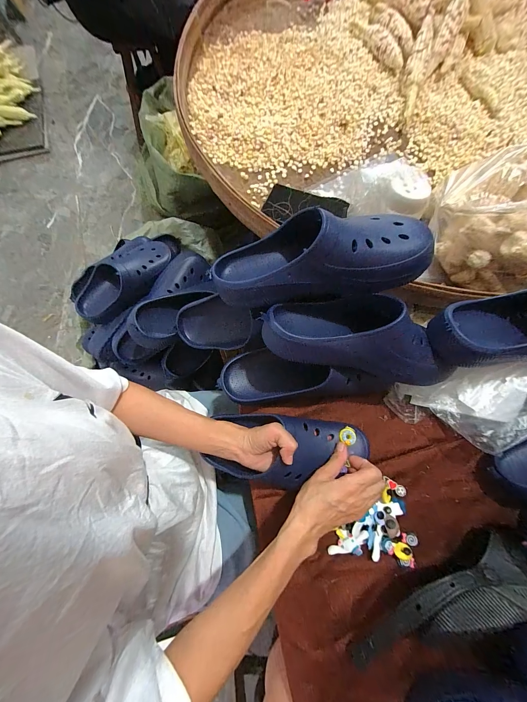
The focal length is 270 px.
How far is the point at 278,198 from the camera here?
52.3 centimetres

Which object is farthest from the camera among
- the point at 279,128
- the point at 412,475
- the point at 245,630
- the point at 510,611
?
the point at 279,128

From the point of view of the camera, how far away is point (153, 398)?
1.248 ft

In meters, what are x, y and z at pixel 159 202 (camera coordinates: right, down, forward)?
(-0.440, -0.624, 1.140)

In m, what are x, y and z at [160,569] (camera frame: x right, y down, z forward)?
(-0.150, 0.319, 0.387)

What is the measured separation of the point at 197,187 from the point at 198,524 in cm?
109.2

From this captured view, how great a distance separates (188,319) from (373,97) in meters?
0.715

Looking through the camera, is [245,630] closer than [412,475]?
Yes

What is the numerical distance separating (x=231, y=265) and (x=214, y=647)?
17.70 inches

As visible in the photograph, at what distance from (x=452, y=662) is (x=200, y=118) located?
1.049 metres

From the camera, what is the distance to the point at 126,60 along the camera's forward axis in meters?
1.327

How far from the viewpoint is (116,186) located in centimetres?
159.4

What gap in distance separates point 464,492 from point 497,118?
804mm

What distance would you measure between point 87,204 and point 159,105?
2.233 feet

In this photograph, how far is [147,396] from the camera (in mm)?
380

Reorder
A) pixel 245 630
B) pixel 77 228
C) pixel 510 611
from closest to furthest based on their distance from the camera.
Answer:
pixel 245 630 → pixel 510 611 → pixel 77 228

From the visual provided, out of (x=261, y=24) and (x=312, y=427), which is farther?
(x=261, y=24)

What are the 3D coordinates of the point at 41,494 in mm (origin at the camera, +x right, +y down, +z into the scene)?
(-165, 107, 198)

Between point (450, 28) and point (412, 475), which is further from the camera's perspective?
point (450, 28)

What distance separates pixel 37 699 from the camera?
172 mm

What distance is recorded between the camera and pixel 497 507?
426mm

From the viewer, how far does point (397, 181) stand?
42.2cm

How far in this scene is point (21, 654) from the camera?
0.524 ft
